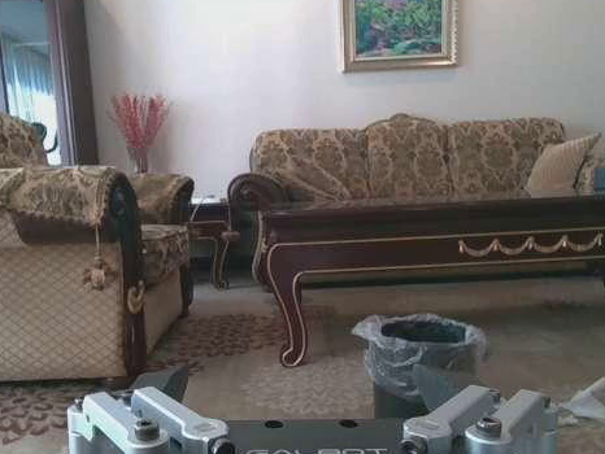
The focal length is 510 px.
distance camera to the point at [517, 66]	370 centimeters.
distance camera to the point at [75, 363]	144 centimeters.
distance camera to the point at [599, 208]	163 centimeters.
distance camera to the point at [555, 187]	289 centimeters.
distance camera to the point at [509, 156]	340 centimeters.
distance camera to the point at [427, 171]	342 centimeters.
